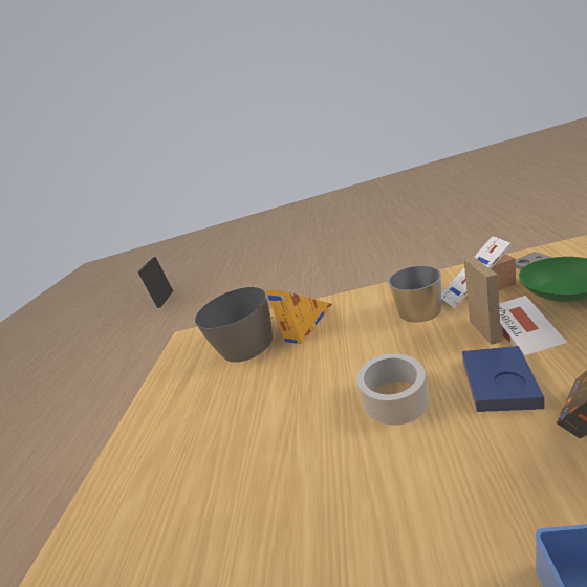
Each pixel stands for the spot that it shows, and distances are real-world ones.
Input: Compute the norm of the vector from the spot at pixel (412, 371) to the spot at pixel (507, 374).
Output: 5.0in
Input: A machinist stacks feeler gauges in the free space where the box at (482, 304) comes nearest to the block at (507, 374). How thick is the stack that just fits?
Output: 1.3in
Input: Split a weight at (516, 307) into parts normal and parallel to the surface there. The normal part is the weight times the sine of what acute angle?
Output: 69 degrees
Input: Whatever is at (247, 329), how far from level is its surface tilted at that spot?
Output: 82 degrees
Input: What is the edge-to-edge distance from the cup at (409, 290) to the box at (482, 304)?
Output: 2.0in
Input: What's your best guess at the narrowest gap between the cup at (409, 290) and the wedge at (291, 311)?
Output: 6.3in
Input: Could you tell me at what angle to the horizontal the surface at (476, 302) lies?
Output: 90 degrees
